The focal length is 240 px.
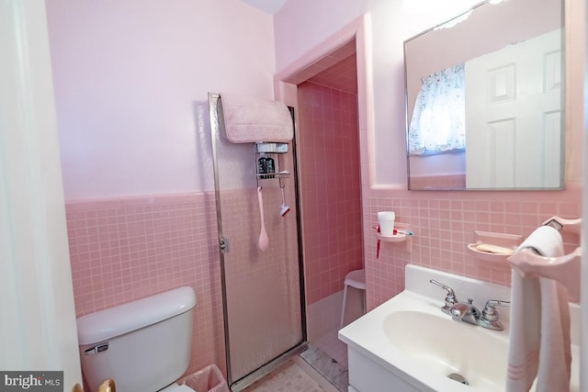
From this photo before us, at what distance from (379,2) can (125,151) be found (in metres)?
1.35

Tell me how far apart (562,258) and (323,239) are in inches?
67.6

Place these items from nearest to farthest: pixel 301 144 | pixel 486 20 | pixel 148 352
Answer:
pixel 486 20
pixel 148 352
pixel 301 144

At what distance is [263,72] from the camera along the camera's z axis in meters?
1.60

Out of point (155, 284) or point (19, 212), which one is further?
point (155, 284)

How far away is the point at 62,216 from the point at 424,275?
111cm

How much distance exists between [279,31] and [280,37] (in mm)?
39

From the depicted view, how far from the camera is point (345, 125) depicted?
7.21 ft

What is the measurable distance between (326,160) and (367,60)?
102 centimetres

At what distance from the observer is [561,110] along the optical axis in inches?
25.6

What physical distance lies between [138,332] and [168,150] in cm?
87

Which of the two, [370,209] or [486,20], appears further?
[370,209]

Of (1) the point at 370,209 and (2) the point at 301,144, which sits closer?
(1) the point at 370,209

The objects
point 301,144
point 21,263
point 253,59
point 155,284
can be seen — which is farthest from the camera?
point 301,144

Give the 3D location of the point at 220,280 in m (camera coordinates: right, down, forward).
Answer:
(-0.43, 0.50, 1.41)

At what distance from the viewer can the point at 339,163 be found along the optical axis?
2141 mm

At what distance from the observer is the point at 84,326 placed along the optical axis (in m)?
0.96

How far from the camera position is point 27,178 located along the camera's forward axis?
1.17ft

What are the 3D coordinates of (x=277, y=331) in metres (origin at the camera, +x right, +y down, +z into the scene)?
(-0.12, 0.92, 1.62)

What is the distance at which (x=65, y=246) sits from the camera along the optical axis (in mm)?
423

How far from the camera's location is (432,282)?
0.92 meters

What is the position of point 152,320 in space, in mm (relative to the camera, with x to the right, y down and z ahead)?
(-617, 543, 1032)

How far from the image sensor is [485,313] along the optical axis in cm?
77
